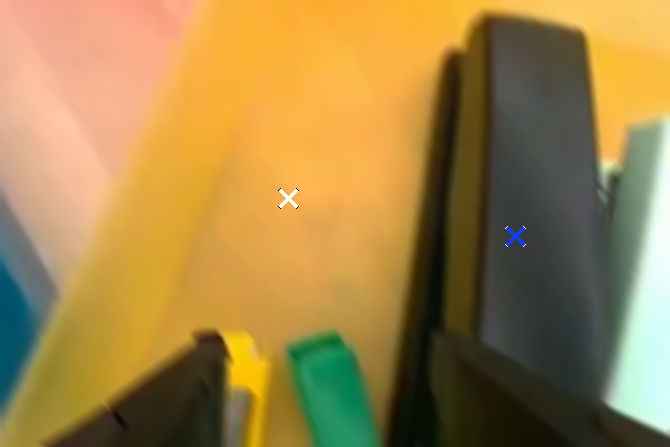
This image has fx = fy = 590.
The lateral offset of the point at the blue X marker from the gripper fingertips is 5 cm to the right.
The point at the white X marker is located 10 cm from the end effector's fingertips.
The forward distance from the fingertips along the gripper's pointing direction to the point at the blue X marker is 4 cm.
